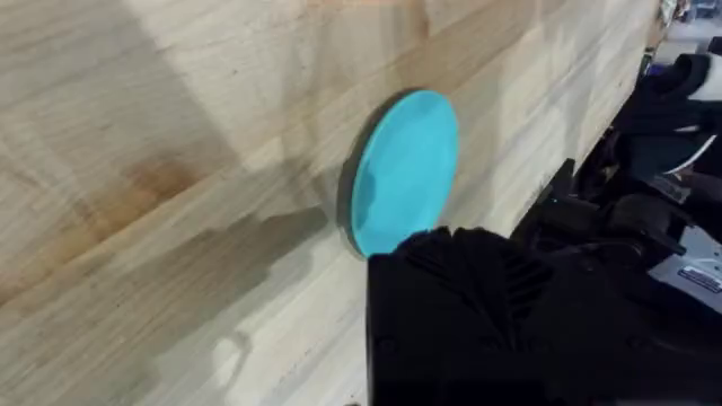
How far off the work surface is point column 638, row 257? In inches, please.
5.0 inches

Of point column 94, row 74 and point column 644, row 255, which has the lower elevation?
point column 94, row 74

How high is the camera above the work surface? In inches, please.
5.7 inches

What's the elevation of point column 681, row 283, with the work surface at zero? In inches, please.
6.8 inches

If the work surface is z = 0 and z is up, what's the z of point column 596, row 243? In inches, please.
3.3 inches

